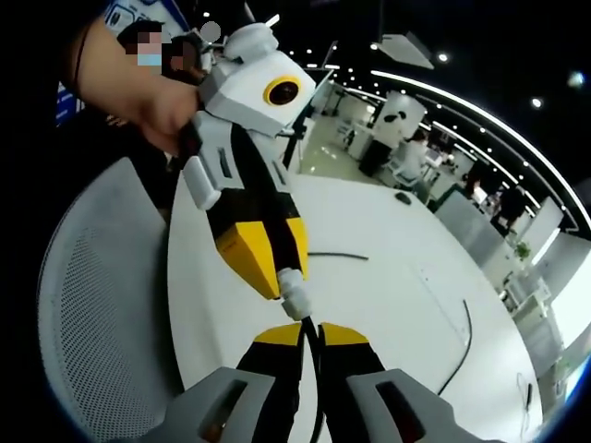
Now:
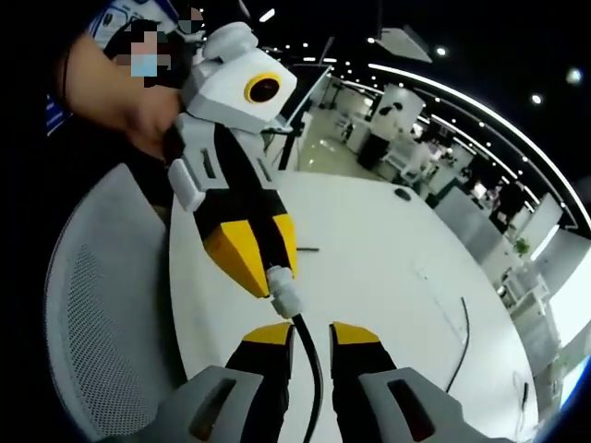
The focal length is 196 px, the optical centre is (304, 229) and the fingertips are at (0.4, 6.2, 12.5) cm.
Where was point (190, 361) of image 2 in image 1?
[186, 362]
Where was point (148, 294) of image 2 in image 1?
[145, 293]
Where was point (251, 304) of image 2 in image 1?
[258, 305]
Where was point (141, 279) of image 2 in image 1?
[139, 274]
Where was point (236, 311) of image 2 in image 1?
[239, 312]
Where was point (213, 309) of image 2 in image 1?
[214, 309]
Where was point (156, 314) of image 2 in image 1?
[152, 313]
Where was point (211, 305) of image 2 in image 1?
[213, 304]
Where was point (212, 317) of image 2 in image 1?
[213, 317]
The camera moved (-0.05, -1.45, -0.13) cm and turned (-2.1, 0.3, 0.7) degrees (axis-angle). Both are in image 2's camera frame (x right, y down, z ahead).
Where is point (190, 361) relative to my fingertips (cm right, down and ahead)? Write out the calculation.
Same point in image 1: (186, 362)
Lens distortion: too large to triangulate
Estimated depth ~ 18.4 cm
Right of the camera ~ -15.2 cm
Down from the camera ~ 17.7 cm
Offset = (right, down, depth) - fingertips = (-15.2, 17.7, 18.4) - (0.4, 6.2, 12.5) = (-15.6, 11.5, 5.9) cm
Between the fingers? no
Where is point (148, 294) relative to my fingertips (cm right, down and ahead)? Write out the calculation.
Same point in image 1: (145, 293)
Lens distortion: too large to triangulate
Estimated depth ~ 21.7 cm
Right of the camera ~ -24.0 cm
Down from the camera ~ 10.1 cm
Offset = (right, down, depth) - fingertips = (-24.0, 10.1, 21.7) - (0.4, 6.2, 12.5) = (-24.4, 3.9, 9.2) cm
Between the fingers? no
